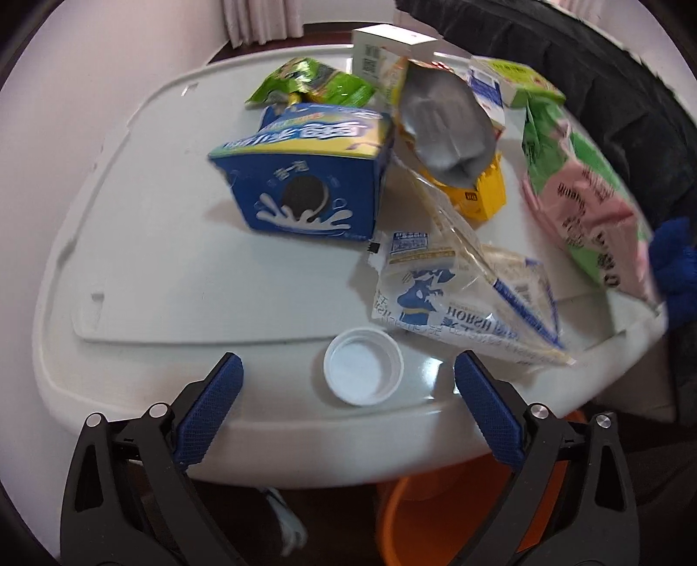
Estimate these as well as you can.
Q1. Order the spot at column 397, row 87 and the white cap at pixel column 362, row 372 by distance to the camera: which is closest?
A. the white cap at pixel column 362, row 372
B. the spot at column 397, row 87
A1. B

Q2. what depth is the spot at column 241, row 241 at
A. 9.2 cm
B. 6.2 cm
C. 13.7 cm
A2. C

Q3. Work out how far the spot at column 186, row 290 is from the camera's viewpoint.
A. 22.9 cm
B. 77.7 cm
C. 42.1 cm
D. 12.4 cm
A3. D

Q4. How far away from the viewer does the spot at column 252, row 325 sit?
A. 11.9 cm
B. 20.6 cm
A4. A

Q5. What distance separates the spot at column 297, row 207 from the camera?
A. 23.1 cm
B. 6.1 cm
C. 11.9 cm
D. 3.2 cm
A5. C

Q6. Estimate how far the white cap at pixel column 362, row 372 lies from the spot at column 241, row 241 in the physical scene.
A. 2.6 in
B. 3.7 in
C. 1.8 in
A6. B

